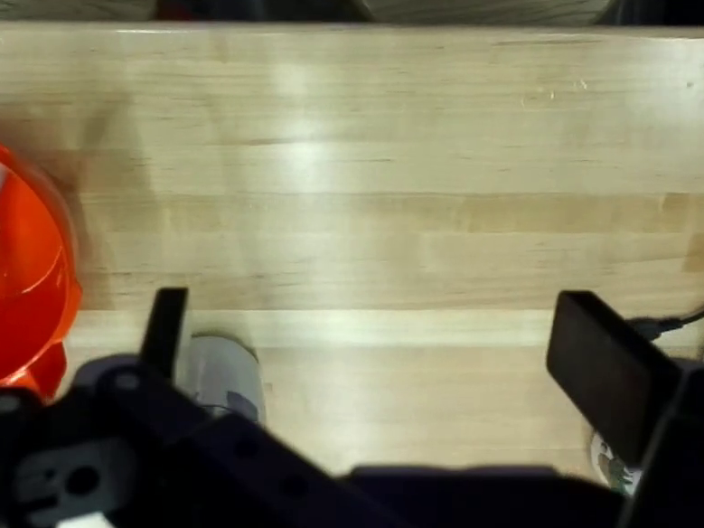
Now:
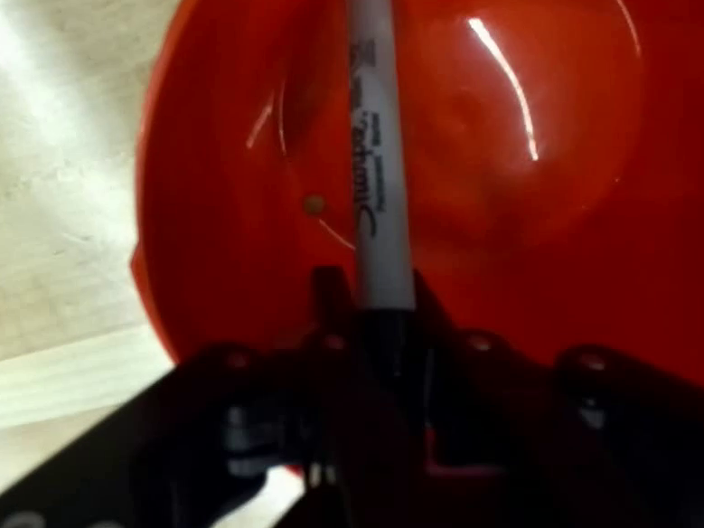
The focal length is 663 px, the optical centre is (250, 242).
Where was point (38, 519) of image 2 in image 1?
on the gripper
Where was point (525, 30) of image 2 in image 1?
[25, 230]
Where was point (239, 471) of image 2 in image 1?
on the gripper
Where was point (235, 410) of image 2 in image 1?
on the gripper
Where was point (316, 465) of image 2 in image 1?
on the gripper
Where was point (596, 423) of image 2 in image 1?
on the gripper
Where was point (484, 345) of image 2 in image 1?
on the gripper
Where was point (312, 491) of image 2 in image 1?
on the gripper
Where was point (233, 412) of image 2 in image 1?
on the gripper
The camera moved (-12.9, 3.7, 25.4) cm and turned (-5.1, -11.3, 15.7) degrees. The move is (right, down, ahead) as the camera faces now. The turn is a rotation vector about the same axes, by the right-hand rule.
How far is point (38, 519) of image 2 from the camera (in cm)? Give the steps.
Match in image 1: it moves with the camera, so can't triangulate
Depth ≈ 8.3 cm
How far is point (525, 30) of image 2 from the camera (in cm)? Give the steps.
Match in image 1: (25, 230)
Lens distortion: small
Without the rotation = (25, 230) rotated by (5.1, 11.3, -15.7) degrees = (159, 215)
Disparity in x = 159 - 525 = -366 px
Pixels from centre = 159 - 250 = -91 px
Depth = (focal length · move right - pixels from centre · move ahead) / disparity = (663 · (-12.9) - (-91) · 25.4) / (-366) = (-8552.7 - (-2311.4)) / (-366) = -6241.3 / (-366) = 17.1 cm
